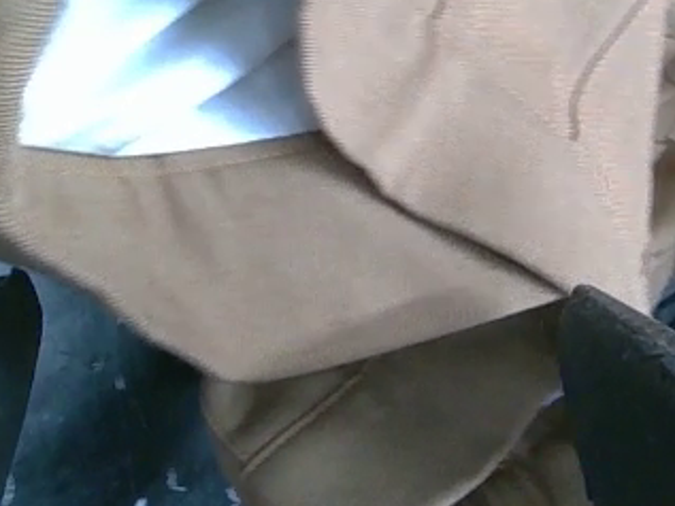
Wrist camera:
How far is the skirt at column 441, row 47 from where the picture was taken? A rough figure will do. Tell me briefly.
0.18 metres or so.
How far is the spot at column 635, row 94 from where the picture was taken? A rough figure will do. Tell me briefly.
0.22 metres or so.
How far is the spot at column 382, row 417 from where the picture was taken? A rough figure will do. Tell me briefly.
0.22 metres or so.
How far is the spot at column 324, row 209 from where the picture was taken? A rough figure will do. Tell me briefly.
0.15 metres or so.
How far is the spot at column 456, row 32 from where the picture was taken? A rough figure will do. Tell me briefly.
0.18 metres or so.
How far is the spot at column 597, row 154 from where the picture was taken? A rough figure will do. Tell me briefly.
0.20 metres or so.
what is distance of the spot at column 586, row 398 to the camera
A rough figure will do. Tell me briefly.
Close to 0.13 metres.
